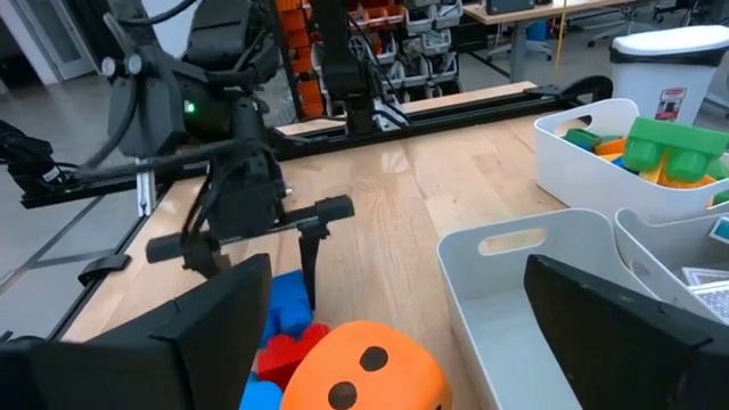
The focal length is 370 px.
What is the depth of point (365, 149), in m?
0.649
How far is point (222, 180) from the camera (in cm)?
27.6
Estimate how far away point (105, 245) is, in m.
2.076
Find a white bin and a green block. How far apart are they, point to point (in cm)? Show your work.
White bin: pixel (664, 60), depth ≈ 166.0 cm
Green block: pixel (691, 146), depth ≈ 30.0 cm
Offset in the image plane ≈ 125.3 cm
Depth offset = 166.0 - 30.0 = 136.0 cm
Distance = sqrt(offset in the image plane^2 + depth offset^2) = sqrt(125.3^2 + 136.0^2) = 184.9 cm
